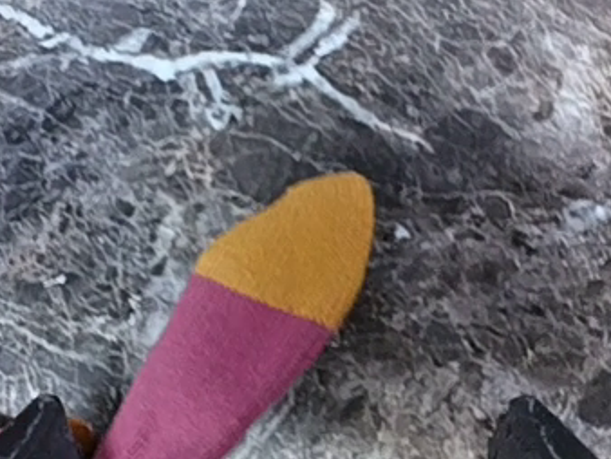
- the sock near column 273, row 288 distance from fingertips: 6.5 centimetres
